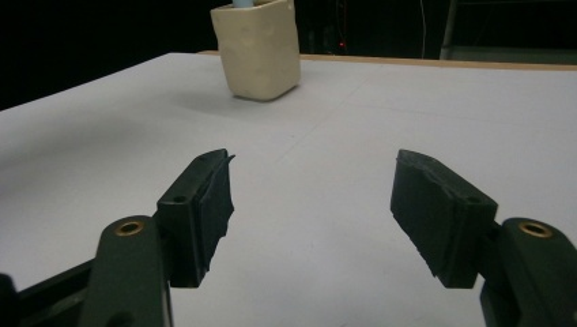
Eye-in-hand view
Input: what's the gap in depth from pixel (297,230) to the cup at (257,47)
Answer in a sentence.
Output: The depth of the cup at (257,47) minus the depth of pixel (297,230) comes out to 13.8 cm.
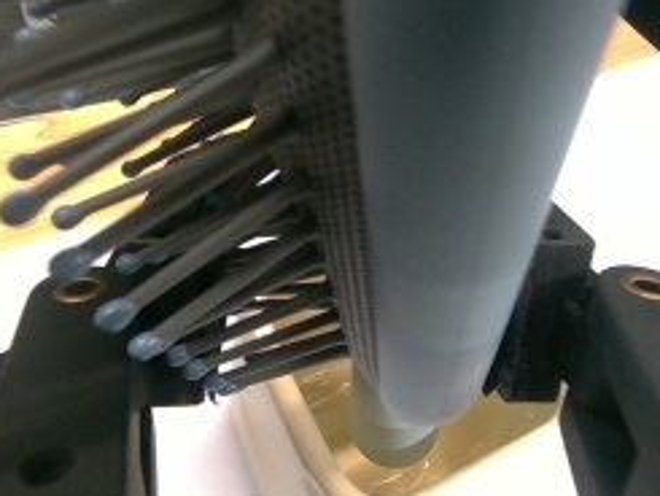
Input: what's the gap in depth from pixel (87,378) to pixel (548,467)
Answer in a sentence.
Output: The depth of pixel (548,467) minus the depth of pixel (87,378) comes out to 19.5 cm.
